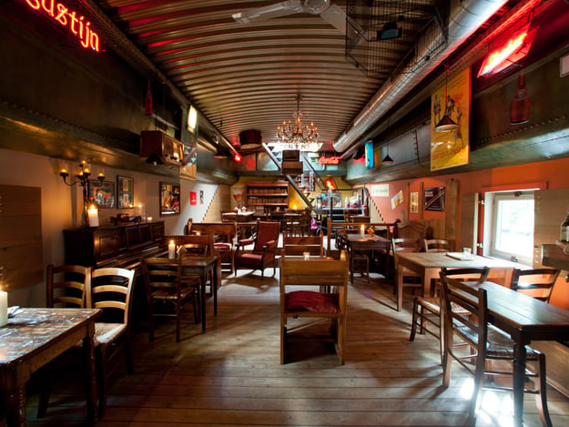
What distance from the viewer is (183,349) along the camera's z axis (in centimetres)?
281

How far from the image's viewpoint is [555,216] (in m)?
3.06

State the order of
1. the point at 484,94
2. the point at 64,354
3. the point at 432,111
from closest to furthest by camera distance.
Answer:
the point at 64,354 → the point at 484,94 → the point at 432,111

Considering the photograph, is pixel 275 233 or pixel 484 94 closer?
pixel 484 94

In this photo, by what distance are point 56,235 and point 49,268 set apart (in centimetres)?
128

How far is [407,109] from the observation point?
5.42 metres

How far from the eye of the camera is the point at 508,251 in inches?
163

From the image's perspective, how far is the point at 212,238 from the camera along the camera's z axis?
4.60 m

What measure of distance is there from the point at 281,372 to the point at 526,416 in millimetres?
2023

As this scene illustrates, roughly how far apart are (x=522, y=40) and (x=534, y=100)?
2.20 feet

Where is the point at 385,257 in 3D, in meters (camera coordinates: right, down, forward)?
(2.21, 0.96, 5.38)

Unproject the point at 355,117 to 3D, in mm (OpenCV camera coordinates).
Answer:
(1815, -2460, 6296)

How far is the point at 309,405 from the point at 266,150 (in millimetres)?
10349

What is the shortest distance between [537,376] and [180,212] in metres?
7.31

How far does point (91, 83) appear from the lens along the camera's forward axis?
10.3 ft

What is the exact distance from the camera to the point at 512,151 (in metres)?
3.41

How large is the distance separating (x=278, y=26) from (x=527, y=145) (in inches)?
136

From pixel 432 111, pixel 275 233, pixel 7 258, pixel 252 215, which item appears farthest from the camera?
pixel 252 215

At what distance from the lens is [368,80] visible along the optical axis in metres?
4.41

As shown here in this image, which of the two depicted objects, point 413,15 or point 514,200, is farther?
point 514,200

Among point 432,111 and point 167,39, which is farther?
point 432,111

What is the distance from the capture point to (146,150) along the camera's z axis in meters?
4.03

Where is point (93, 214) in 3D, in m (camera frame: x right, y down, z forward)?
(-2.89, 0.01, 3.61)
